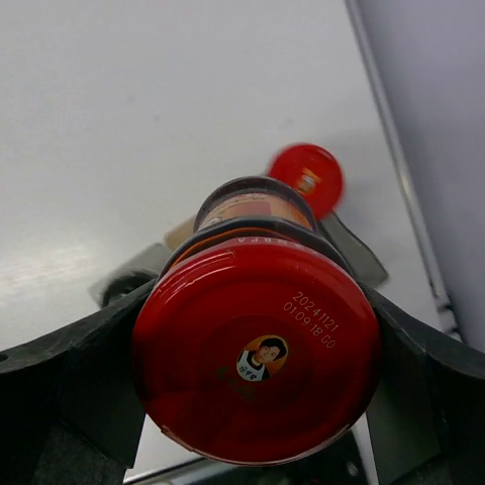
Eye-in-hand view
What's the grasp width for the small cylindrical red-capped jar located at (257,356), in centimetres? 6.4 cm
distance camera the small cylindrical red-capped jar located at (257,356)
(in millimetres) 100 mm
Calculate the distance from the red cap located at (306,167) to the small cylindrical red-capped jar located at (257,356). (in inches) 9.7 in
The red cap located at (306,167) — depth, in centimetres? 32.8 cm
